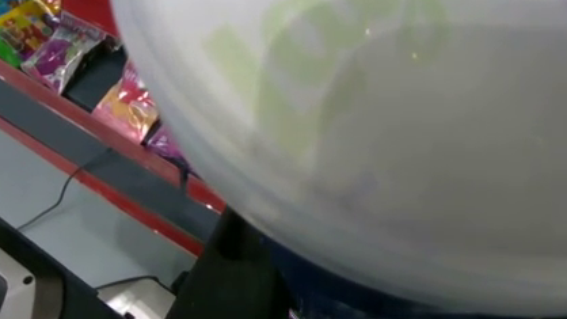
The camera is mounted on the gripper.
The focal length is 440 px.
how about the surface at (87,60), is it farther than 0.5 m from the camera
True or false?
true
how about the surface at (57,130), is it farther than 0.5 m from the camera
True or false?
true
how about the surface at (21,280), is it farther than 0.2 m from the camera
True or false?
true
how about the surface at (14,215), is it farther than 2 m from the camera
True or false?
false
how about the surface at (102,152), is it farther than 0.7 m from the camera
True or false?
true
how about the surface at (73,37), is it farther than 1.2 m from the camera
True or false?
false
